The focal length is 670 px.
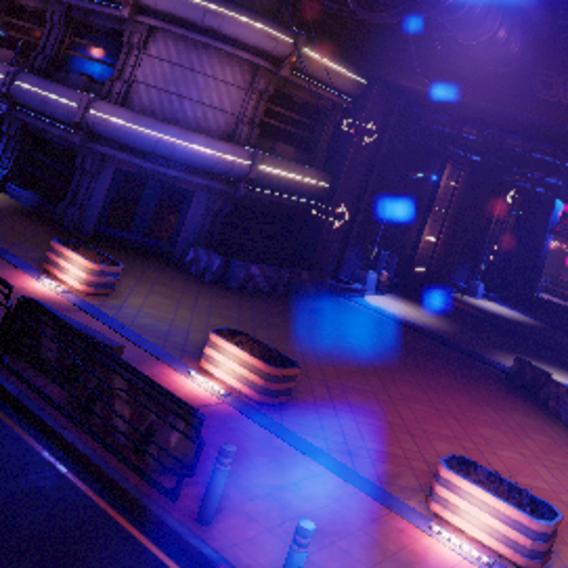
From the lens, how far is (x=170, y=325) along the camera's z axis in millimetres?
18591

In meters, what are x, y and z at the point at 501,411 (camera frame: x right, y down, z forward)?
(6.40, 3.64, 19.78)

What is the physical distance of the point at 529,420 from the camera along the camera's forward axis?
1976 cm

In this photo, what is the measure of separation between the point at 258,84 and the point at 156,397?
50.5 feet

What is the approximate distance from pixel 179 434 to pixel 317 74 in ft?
58.2

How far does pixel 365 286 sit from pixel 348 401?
14.3 metres

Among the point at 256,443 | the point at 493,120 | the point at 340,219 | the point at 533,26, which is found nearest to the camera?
the point at 256,443

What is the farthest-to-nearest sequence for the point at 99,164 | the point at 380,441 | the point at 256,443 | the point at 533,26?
the point at 99,164 > the point at 533,26 > the point at 380,441 > the point at 256,443

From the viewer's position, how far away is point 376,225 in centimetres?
3241

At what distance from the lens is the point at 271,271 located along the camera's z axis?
25484 millimetres

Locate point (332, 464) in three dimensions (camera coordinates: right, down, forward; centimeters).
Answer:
(103, 319, 1341)

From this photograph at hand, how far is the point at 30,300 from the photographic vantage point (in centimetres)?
1335

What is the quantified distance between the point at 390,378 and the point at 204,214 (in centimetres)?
970

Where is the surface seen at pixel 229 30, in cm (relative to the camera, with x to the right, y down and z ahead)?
(-187, -875, 2270)

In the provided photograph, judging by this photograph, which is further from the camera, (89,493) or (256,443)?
(256,443)

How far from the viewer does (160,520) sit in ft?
34.3

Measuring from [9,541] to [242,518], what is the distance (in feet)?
9.72

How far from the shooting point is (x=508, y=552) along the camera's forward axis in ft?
38.2

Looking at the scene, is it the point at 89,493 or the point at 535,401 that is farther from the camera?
the point at 535,401

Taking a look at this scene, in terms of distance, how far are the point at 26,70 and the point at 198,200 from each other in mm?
8631

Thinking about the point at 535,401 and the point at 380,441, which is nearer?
the point at 380,441

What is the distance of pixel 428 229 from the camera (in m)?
36.1

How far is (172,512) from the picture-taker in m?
10.7
